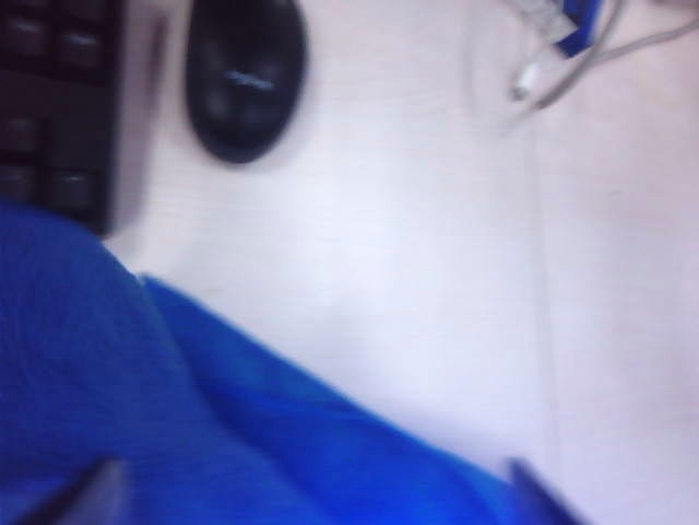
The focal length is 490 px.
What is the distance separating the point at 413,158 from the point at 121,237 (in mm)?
181

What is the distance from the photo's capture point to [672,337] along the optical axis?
1.392 ft

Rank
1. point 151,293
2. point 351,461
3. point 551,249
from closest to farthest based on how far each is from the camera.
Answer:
point 151,293
point 351,461
point 551,249

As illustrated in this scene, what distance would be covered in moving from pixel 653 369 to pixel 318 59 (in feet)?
1.15

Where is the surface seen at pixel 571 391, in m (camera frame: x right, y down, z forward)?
(0.151, 0.090, 0.353)

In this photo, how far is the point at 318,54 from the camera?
30.0 centimetres

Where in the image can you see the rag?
[141, 416]

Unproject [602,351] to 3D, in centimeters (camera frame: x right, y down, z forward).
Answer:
(18.4, 6.6, 37.6)

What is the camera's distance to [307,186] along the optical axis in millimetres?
280

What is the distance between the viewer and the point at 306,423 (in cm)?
24.3

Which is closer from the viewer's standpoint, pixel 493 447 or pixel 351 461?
pixel 351 461

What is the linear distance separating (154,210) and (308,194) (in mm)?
82

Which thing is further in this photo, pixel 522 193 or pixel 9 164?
pixel 522 193

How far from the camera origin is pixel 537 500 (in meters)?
0.08

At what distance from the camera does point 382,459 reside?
258 millimetres

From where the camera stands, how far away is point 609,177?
42.2cm

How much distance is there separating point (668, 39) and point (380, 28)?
1.212 feet

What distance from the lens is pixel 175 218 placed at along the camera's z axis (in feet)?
0.79
